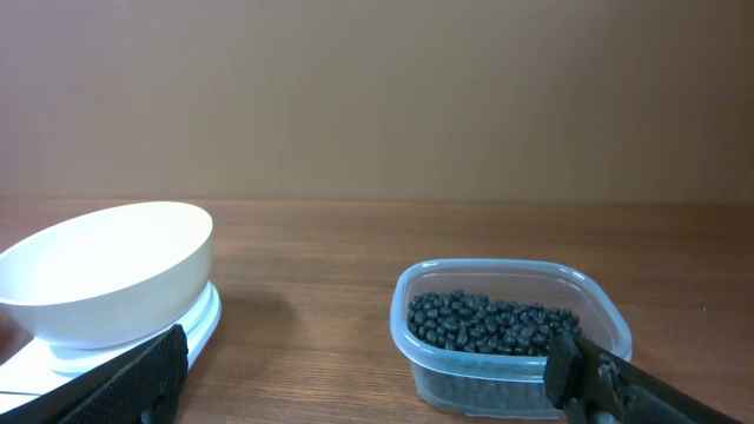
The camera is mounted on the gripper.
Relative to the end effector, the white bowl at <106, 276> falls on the left.
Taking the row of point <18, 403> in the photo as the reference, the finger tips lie above it.
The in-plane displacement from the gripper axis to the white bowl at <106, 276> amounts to 26.4 centimeters left and 14.2 centimeters down.
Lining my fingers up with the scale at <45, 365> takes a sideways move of 27.1 centimeters left.
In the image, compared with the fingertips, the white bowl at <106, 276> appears higher.
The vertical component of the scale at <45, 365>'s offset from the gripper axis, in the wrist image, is 17.4 centimeters down.
